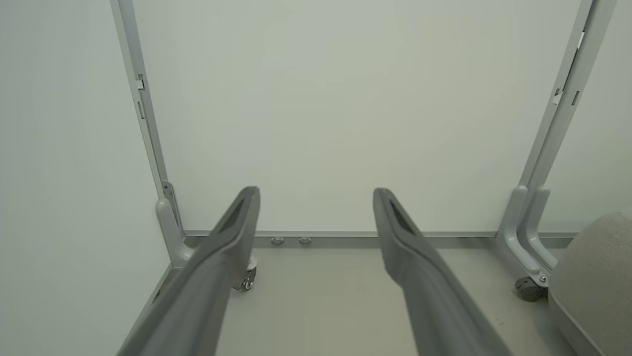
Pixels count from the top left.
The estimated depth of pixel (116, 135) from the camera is 463 mm.
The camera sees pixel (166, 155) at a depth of 677 mm.
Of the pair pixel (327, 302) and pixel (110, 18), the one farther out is pixel (327, 302).
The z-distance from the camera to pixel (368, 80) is 630 mm.
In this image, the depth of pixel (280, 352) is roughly 567 mm.
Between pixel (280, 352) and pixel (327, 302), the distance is 163 mm.
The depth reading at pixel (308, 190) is 745 mm.
